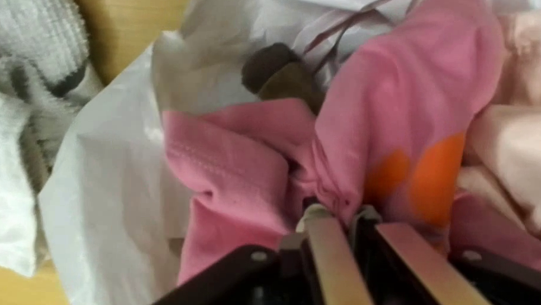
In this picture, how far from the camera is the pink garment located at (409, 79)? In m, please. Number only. 0.145
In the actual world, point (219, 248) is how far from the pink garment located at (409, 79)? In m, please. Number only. 0.087
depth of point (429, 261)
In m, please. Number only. 0.110
